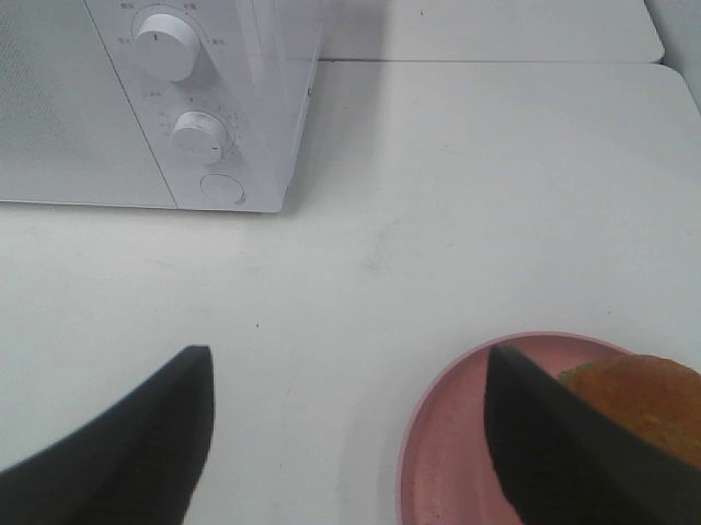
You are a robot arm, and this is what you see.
the round pink plate at (449, 453) left or right of hand: Right.
the burger at (646, 404) lateral offset from jaws: Right: 145 millimeters.
tool tip to the round pink plate at (449, 453) along axis: 180 millimeters.
fingers to the burger at (646, 404) forward along the gripper's pointing direction: 116 millimeters.
Tool tip up/down in camera frame to the round pink plate at (449, 453): Down.
